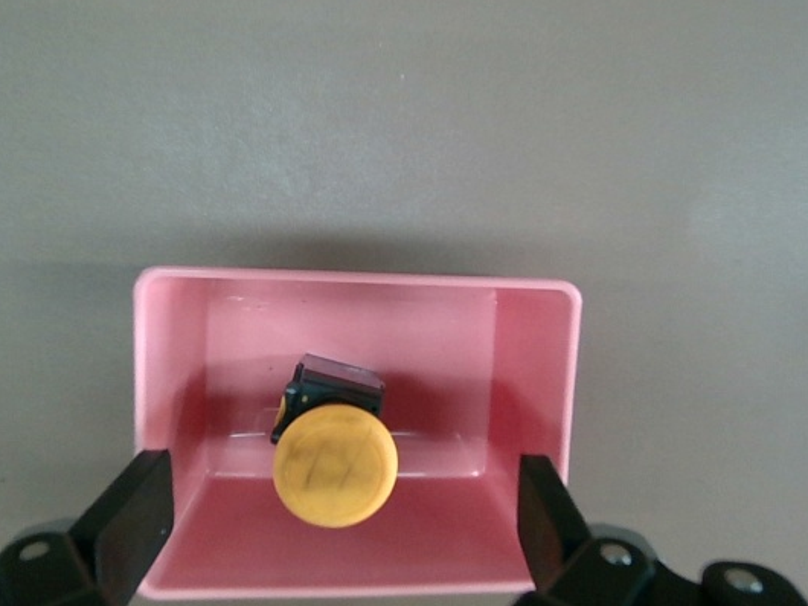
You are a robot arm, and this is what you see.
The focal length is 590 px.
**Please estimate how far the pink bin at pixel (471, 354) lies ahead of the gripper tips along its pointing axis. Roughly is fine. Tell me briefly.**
Around 10 centimetres to go.

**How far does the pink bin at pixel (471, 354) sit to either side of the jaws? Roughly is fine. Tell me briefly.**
Probably 5 centimetres right.

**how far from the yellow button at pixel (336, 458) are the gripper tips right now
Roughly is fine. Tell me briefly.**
Approximately 2 centimetres.

